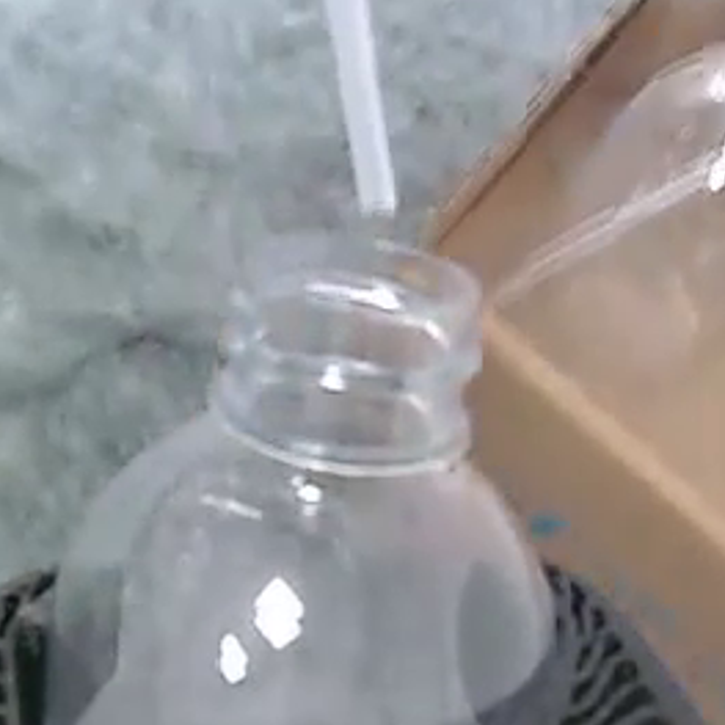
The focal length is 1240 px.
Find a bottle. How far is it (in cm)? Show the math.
Location: (301, 627)
Edge pixels: (55, 608), (547, 654)
Span in pixels = √((547 - 55)² + (654 - 608)²) = 494 px
True span ≈ 4.4 cm
Distance = focal length · true span / span in pixels = 1240 · 4.4 / 494 = 11.0 cm
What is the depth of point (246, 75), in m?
0.265
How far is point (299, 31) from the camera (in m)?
0.278
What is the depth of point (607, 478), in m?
0.196
